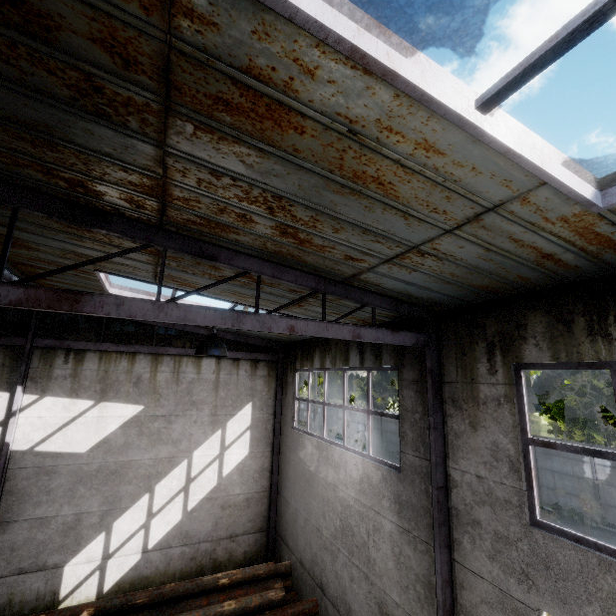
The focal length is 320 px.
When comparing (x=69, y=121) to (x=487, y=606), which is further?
(x=487, y=606)

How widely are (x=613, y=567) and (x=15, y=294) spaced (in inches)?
274

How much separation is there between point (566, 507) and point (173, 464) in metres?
20.8

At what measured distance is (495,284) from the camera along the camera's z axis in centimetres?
446

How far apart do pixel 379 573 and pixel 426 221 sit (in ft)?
23.4

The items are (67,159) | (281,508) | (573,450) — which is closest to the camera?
(67,159)

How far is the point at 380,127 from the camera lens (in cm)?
216

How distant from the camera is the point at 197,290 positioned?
4.18 metres

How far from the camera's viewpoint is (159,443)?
10501mm

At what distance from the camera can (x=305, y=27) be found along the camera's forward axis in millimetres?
1591

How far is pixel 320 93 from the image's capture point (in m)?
1.97

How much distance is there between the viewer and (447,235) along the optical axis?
133 inches

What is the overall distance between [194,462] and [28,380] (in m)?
5.57

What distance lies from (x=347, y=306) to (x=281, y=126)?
178 inches

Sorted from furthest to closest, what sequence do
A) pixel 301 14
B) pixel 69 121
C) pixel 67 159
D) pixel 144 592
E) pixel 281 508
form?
pixel 281 508 → pixel 144 592 → pixel 67 159 → pixel 69 121 → pixel 301 14

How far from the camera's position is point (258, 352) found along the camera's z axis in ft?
41.0

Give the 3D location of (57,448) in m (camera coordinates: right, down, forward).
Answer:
(-7.34, 4.10, 9.36)

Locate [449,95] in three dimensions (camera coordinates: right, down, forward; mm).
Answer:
(853, -1286, 1922)

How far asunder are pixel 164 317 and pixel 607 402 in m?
23.8

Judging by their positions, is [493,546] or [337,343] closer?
[493,546]

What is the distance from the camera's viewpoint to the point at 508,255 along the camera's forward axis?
3.63 m

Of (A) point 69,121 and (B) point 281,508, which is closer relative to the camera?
(A) point 69,121

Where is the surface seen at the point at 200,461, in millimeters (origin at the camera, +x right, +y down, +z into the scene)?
(-3663, 5233, 10933)
